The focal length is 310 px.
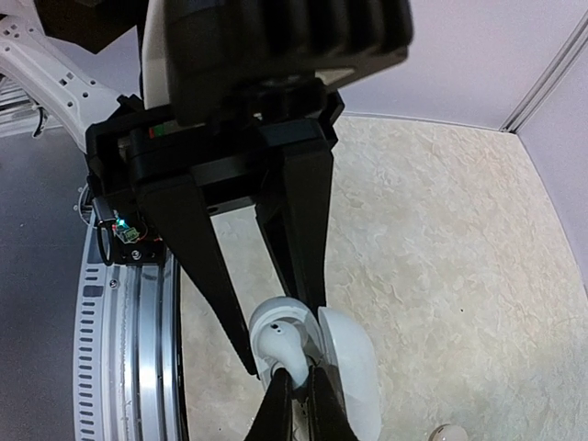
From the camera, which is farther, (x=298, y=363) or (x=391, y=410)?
(x=391, y=410)

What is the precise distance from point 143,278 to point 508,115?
821mm

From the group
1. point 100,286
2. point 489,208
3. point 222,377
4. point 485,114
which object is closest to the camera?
point 222,377

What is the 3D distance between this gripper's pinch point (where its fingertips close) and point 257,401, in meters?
0.254

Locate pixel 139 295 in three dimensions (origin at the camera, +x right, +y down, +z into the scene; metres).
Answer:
(-0.186, 0.091, 0.334)

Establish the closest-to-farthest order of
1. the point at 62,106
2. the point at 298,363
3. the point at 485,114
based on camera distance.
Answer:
the point at 298,363 < the point at 62,106 < the point at 485,114

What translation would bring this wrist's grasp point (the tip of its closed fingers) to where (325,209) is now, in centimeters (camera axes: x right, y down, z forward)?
(1.0, -5.6, 1.9)

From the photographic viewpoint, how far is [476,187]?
48.8cm

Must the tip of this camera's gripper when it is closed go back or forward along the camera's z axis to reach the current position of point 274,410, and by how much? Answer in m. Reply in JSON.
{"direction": "back", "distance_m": 0.026}

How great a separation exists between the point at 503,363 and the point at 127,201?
47.9 centimetres

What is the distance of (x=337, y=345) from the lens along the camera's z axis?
8.7cm

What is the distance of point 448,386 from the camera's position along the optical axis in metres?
0.326

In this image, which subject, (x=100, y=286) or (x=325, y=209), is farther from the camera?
(x=100, y=286)

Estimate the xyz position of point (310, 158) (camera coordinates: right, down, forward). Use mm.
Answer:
(5, -21, 107)

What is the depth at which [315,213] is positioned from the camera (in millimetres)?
111

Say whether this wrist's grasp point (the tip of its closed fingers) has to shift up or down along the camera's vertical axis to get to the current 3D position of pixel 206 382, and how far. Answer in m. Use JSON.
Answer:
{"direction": "down", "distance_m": 0.125}

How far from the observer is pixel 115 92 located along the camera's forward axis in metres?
0.267

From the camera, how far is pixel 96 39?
0.130 meters

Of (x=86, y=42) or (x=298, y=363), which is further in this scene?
(x=86, y=42)

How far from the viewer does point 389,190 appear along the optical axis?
0.455 m

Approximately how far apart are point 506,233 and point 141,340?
566mm

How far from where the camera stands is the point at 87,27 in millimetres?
122

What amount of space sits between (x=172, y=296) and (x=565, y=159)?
0.766 metres

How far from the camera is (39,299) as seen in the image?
303 mm

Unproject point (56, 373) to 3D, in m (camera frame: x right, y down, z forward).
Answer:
(-0.285, 0.184, 0.267)

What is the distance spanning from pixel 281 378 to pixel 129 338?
30.7cm

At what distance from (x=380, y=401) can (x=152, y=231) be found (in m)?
0.339
